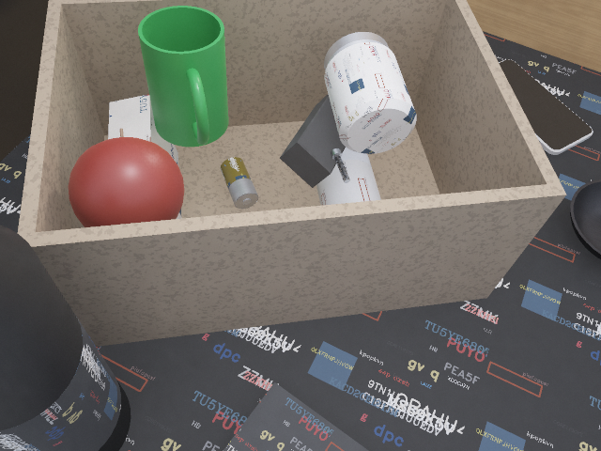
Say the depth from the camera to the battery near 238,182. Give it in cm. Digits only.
57.3
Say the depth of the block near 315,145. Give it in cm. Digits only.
50.2
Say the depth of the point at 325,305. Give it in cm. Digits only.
50.4
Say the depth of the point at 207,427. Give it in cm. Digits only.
46.6
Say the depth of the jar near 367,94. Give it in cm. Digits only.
47.2
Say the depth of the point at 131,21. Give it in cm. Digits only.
51.5
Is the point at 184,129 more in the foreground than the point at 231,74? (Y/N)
Y
